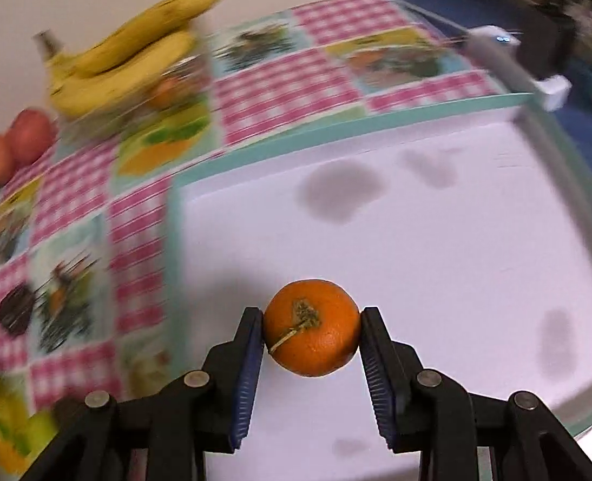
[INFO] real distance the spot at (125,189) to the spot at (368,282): 9 in
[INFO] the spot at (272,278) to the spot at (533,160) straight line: 9 in
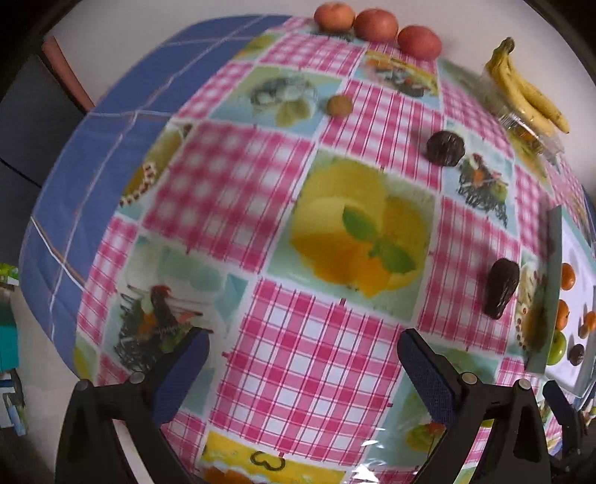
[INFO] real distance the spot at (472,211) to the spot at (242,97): 10 in
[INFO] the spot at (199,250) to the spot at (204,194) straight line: 2 in
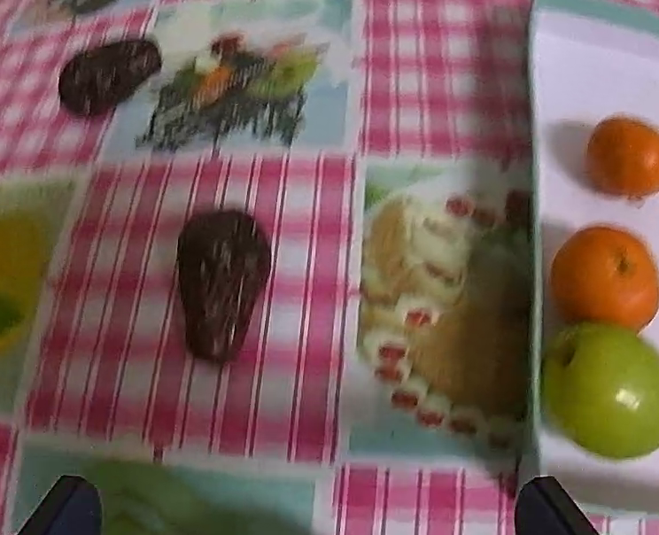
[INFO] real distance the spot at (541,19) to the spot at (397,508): 9 in
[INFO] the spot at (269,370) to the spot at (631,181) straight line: 6 in
